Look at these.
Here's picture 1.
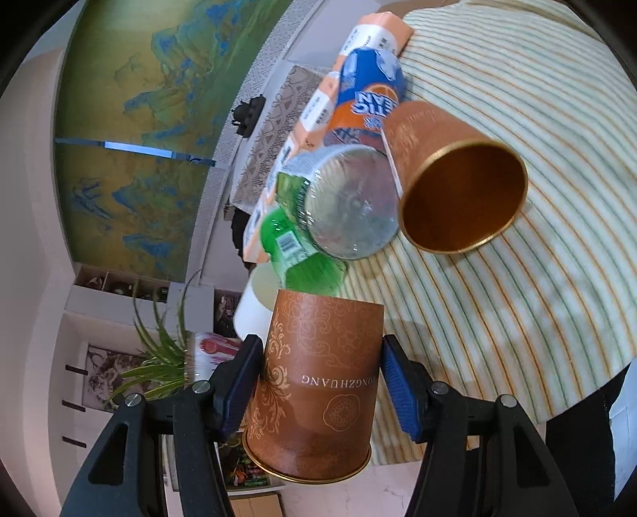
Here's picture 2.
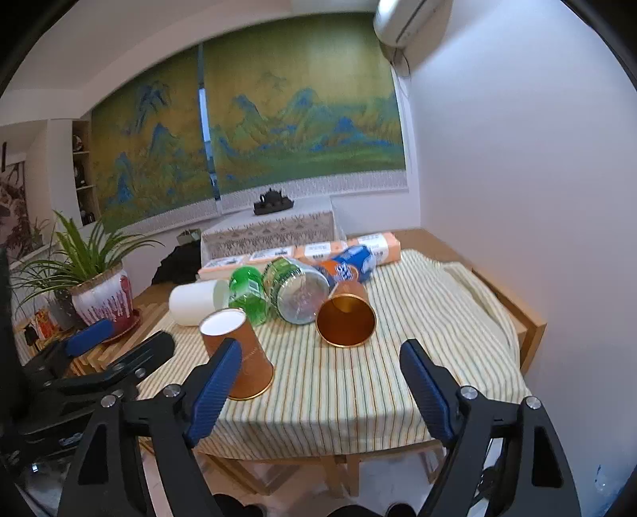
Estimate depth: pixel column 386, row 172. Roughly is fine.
1.75 metres
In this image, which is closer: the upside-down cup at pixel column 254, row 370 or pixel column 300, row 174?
the upside-down cup at pixel column 254, row 370
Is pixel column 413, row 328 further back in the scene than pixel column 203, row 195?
nope
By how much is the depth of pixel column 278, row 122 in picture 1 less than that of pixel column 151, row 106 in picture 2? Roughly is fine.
0.57 metres
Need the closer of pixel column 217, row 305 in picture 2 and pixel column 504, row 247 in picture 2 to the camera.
pixel column 217, row 305 in picture 2
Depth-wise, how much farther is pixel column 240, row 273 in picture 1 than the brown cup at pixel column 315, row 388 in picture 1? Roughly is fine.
2.47 metres
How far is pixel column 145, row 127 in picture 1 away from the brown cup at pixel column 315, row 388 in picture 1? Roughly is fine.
1.95 metres
